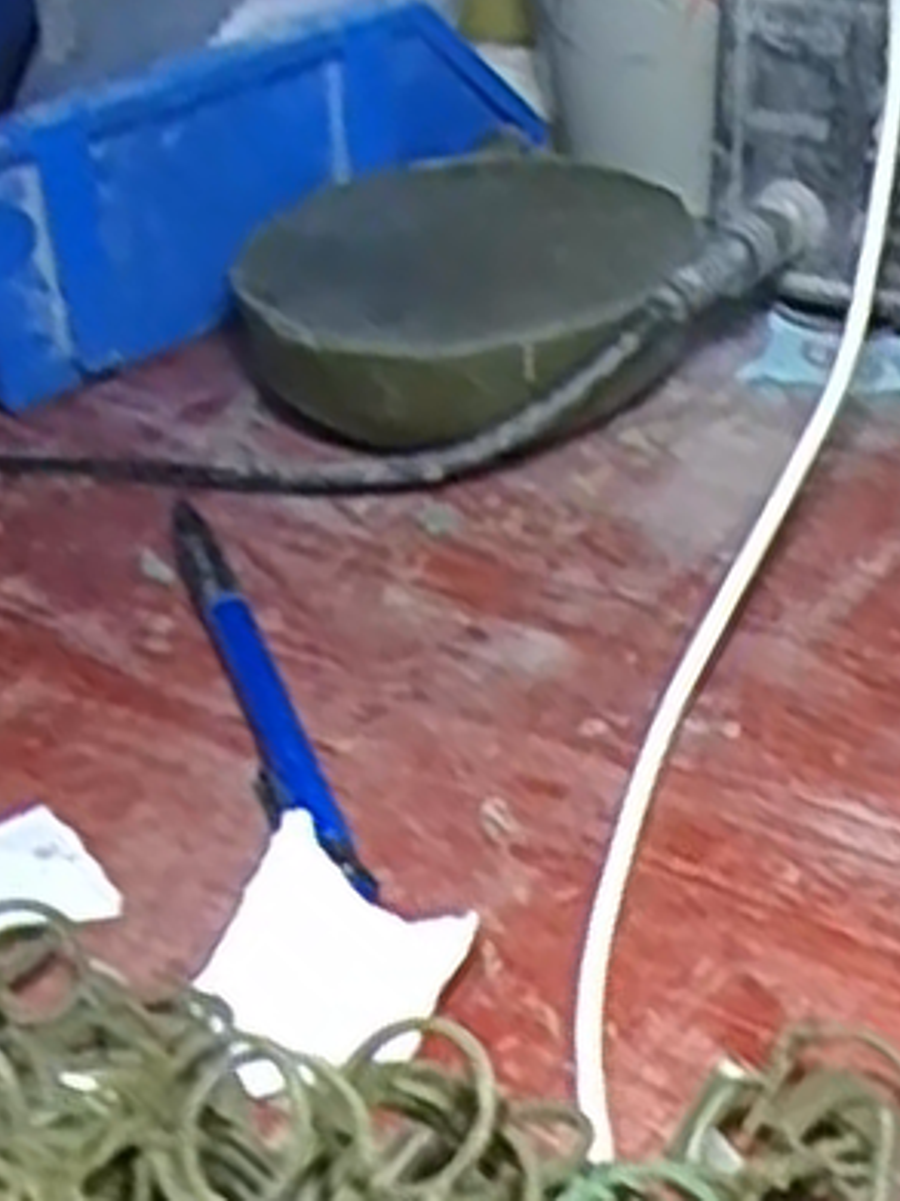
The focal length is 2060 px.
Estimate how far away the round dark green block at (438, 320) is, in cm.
50.5
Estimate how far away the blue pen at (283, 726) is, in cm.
41.1
